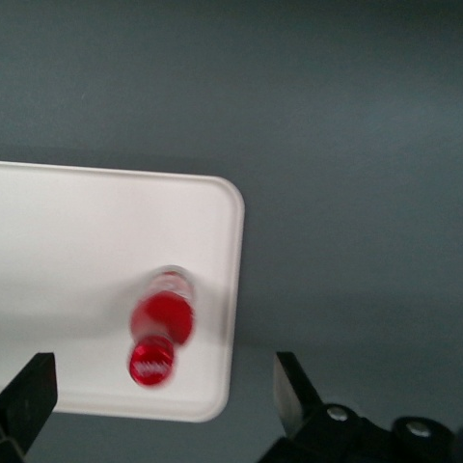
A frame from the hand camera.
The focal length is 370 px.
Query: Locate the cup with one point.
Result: No cup in this image.
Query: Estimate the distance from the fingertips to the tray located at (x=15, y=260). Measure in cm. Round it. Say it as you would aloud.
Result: Thirty centimetres.
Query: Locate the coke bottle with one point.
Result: (x=161, y=322)
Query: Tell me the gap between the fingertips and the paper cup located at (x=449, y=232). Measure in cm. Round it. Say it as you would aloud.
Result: Not found.
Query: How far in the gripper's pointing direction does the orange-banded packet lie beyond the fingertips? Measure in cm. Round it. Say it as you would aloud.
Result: Not in frame.
